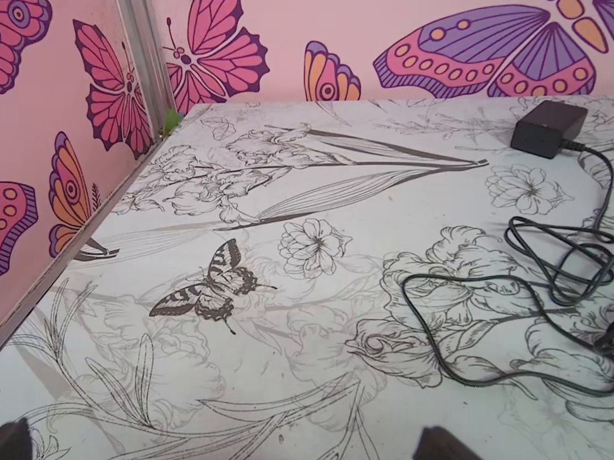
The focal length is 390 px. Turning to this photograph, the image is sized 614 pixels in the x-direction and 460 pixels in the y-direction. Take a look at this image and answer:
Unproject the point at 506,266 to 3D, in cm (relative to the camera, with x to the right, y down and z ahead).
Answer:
(12.7, 2.3, 29.9)

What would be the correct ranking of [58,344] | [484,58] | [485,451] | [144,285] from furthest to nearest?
[484,58] > [144,285] > [58,344] > [485,451]

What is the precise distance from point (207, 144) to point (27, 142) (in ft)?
0.619

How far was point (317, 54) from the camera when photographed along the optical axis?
1.643ft

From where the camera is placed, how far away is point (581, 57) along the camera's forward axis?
473 mm

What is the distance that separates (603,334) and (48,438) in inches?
12.45

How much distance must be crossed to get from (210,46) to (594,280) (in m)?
0.455

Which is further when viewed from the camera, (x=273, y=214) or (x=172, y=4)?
(x=172, y=4)

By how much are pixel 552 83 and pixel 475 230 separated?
257mm

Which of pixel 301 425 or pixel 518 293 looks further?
pixel 518 293

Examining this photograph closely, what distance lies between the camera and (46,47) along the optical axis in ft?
1.148

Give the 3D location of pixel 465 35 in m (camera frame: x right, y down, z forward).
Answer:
(0.164, -0.198, 0.473)

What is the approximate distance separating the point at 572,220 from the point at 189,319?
11.10 inches

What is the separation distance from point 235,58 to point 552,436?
47.6cm

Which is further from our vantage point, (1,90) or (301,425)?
(1,90)

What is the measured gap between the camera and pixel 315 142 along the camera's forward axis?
436mm

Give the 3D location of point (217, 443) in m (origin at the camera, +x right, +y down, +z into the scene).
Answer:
(-0.049, 0.106, 0.207)

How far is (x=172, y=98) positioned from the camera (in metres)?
0.552

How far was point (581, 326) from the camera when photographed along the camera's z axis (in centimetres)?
26.5

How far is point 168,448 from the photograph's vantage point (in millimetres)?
203

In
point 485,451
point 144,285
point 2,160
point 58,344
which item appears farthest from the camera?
point 2,160

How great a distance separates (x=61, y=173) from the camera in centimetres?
38.3

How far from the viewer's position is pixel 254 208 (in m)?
0.356
